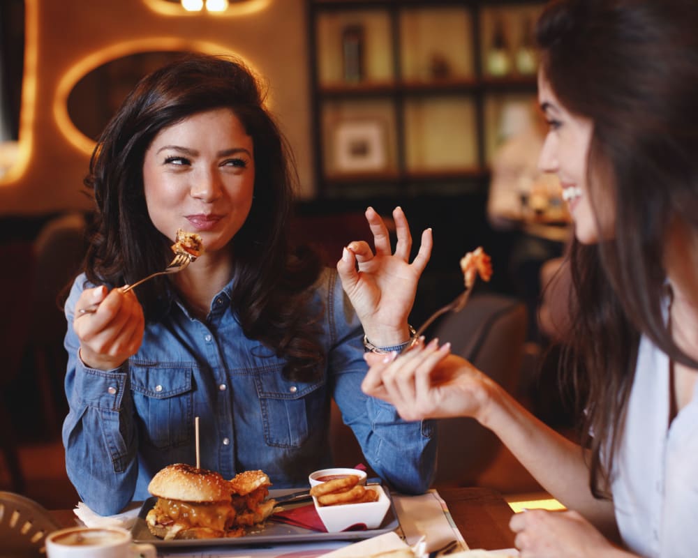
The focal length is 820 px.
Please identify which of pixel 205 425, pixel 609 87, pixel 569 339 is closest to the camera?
pixel 609 87

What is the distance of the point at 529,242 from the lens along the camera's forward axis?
5.29 metres

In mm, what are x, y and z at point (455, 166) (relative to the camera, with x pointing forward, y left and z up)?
(6484, -842, 892)

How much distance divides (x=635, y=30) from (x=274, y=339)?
100cm

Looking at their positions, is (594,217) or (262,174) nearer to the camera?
(594,217)

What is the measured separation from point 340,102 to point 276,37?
697 millimetres

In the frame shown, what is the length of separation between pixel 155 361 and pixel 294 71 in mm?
4931

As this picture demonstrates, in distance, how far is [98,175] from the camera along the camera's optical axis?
5.73ft

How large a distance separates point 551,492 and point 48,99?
223 inches

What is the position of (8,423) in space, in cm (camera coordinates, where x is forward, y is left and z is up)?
(361, 150, -64)

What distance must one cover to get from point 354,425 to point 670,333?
81cm

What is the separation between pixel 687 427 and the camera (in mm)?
1095

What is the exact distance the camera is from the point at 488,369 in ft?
8.56

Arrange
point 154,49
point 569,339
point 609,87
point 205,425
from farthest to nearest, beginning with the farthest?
1. point 154,49
2. point 205,425
3. point 569,339
4. point 609,87

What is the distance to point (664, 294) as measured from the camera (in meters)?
1.20

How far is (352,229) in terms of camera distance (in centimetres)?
358

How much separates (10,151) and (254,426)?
5.09 meters

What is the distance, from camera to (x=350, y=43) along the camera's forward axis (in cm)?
619

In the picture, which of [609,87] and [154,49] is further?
[154,49]

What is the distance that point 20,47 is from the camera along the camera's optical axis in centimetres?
599

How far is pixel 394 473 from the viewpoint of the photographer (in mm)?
1536

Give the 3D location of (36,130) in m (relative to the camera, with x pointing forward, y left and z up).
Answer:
(6.09, 2.32, 1.11)

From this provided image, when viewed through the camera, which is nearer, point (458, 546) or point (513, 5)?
point (458, 546)
